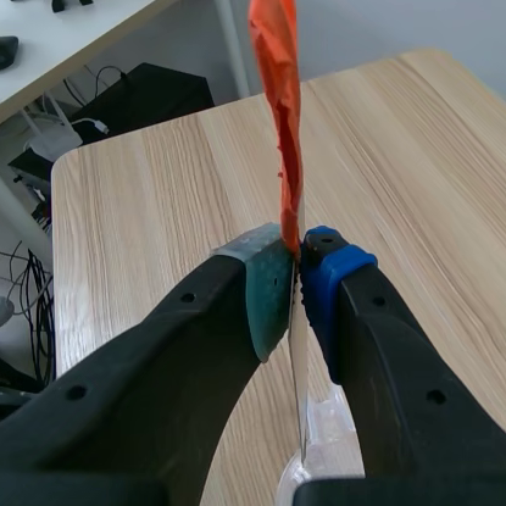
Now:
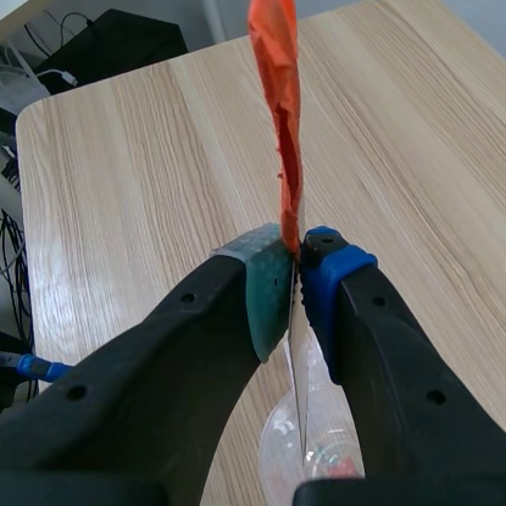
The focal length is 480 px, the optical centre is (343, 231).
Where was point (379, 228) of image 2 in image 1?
[397, 279]
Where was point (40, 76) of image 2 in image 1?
[75, 124]
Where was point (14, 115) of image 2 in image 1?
[48, 161]
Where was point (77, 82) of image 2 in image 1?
[109, 130]
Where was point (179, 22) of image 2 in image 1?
[206, 75]
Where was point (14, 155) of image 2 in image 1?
[44, 198]
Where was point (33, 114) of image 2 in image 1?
[68, 161]
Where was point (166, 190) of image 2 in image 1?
[190, 237]
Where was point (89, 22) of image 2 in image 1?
[123, 75]
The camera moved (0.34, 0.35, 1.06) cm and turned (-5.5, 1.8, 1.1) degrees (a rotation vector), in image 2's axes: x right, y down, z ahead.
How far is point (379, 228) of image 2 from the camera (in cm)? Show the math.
In image 1: (397, 279)
Lens distortion: small
Corrected for the turn = (397, 279) rotated by (5.5, -1.8, -1.1) degrees = (382, 232)
Shift in y = 232 - 228 = 4 px, too small to triangulate
Estimated depth ~ 48.2 cm
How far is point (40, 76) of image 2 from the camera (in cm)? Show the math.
In image 1: (75, 124)
Lens distortion: small
Corrected for the turn = (75, 124) rotated by (5.5, -1.8, -1.1) degrees = (45, 78)
Shift in x = 45 - 40 = 5 px, too small to triangulate
Estimated depth ~ 105.8 cm
